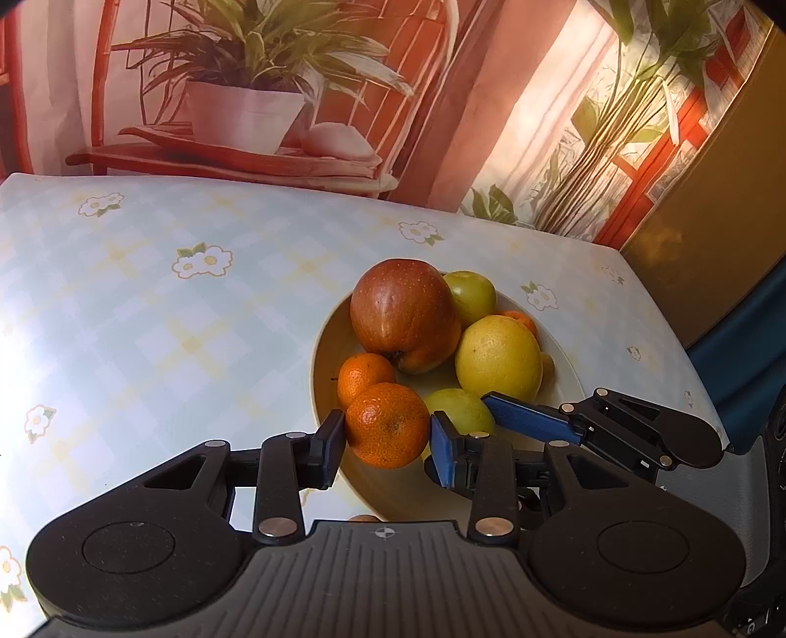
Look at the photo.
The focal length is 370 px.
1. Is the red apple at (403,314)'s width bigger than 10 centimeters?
No.
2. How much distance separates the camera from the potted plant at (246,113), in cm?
About 34.0 centimeters.
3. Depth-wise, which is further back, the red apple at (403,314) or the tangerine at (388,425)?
The red apple.
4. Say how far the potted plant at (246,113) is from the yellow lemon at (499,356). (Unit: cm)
About 37.0 centimeters.
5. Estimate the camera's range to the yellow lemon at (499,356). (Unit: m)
About 0.202 meters.
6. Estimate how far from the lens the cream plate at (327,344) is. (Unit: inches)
About 8.0 inches.
